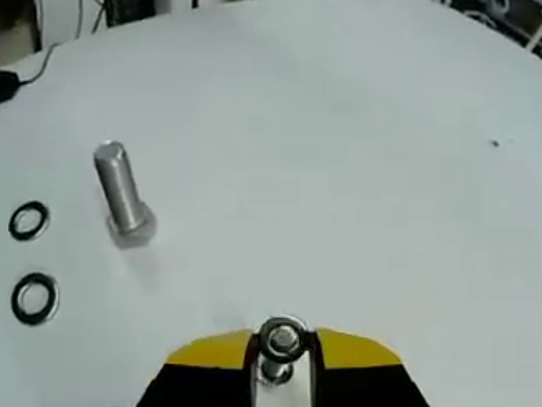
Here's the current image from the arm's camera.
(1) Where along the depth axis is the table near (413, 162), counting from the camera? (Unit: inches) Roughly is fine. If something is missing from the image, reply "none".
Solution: 11 inches
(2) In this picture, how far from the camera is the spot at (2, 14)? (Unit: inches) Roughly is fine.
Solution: 86 inches
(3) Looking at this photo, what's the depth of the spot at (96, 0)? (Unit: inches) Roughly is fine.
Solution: 57 inches
